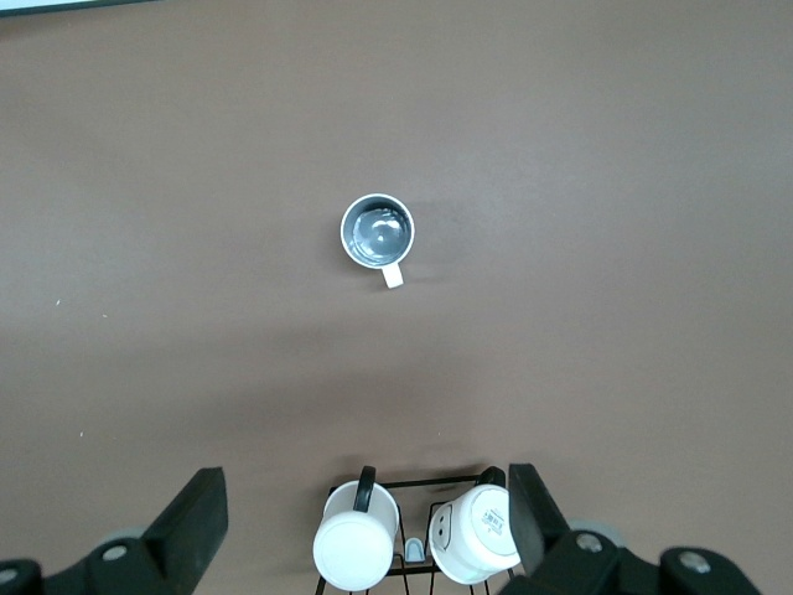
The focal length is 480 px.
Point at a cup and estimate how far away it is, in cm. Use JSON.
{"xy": [378, 232], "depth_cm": 61.9}
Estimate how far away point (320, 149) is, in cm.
62.0
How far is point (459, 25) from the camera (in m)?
0.60
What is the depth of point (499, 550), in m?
0.50
